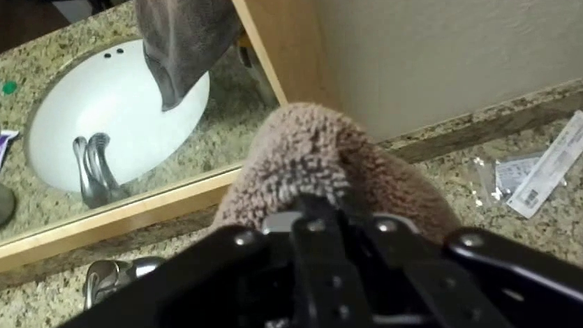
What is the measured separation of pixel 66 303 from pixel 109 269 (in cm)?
14.0

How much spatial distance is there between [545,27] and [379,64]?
0.19 meters

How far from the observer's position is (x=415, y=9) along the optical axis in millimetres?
515

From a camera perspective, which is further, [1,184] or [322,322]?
[1,184]

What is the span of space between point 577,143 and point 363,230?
76.1 centimetres

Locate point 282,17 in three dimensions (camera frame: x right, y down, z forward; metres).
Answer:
(-0.008, -0.130, 0.452)

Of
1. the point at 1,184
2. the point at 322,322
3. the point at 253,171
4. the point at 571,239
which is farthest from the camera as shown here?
the point at 1,184

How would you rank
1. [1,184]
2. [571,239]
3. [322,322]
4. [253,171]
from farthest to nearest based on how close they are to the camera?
[1,184] → [571,239] → [253,171] → [322,322]

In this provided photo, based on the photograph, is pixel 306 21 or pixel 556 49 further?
pixel 556 49

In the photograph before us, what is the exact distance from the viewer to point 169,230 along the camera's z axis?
2.749 feet

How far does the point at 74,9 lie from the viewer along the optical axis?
2.23 meters

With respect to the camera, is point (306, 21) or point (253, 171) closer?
point (253, 171)

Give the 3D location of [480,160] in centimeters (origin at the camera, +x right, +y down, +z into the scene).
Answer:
(28.0, -0.6, 80.4)

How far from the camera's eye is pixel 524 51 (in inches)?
25.33

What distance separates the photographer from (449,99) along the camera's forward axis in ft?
2.30

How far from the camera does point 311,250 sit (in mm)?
118

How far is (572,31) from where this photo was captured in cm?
62.8

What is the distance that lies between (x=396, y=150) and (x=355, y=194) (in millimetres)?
627

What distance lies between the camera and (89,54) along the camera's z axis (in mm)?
1113

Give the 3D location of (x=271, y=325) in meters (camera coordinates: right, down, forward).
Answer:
(-0.005, 0.040, 0.128)

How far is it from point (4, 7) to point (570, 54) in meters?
2.88

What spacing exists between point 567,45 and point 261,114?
469 mm

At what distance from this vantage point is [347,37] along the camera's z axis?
52.1cm
